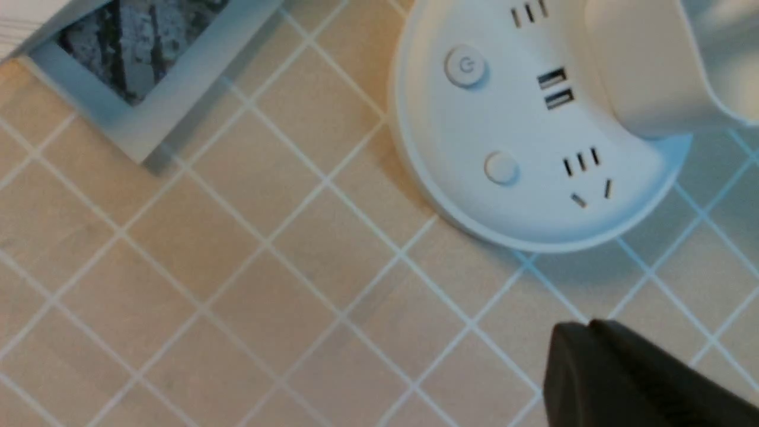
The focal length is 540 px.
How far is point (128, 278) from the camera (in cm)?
23.4
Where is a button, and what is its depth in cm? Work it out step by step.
Location: (465, 61)
Endpoints: (447, 57), (484, 76)
Size in pixels = sqrt((484 - 447)^2 + (76 - 57)^2) = 42 px
Physical size ≈ 1.7 cm
Distance = focal length * physical size / size in pixels = 540 * 1.7 / 42 = 21.9 cm
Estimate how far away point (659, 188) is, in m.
0.232
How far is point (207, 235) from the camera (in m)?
0.237
